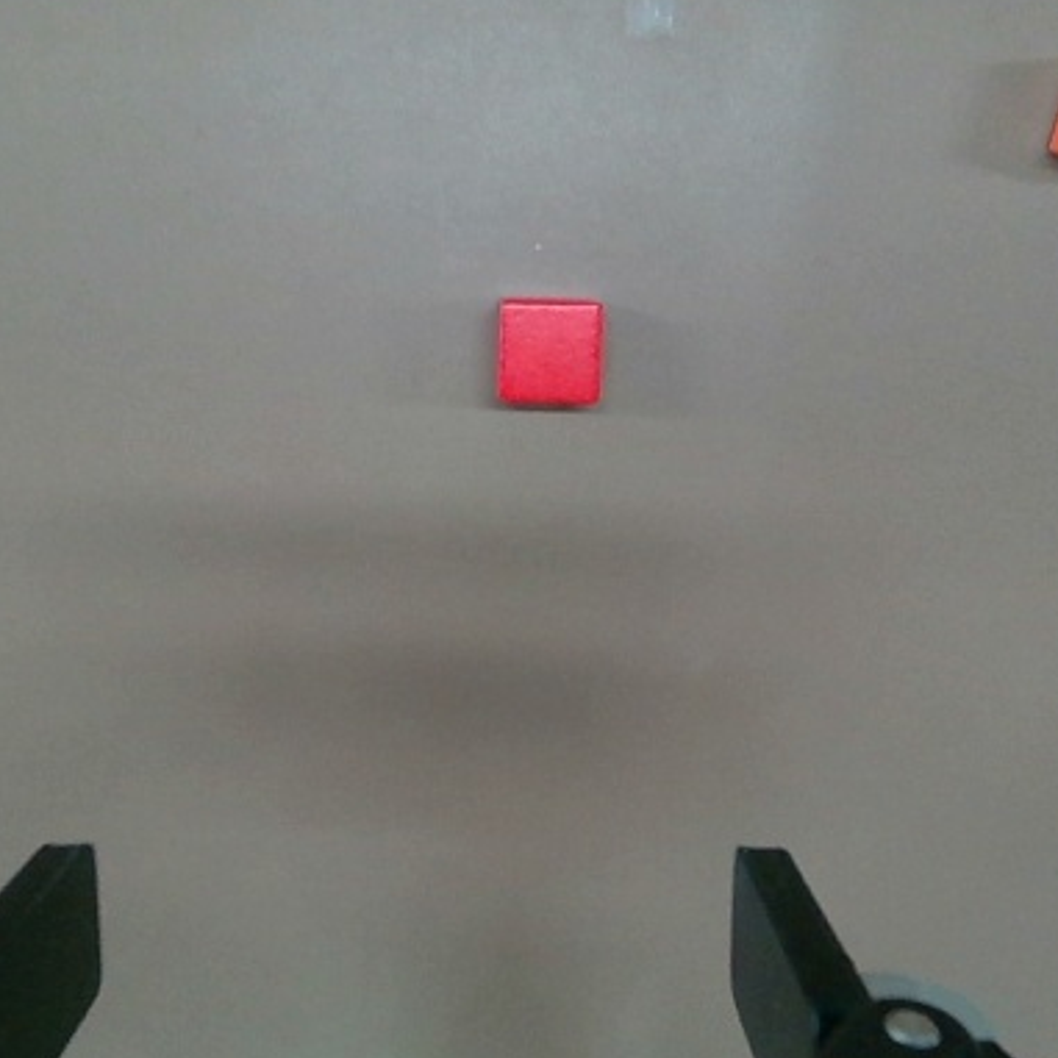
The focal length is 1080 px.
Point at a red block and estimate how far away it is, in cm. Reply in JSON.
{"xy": [548, 340], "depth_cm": 52.2}
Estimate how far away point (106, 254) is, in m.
0.556
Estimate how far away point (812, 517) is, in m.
0.586
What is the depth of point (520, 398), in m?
0.528
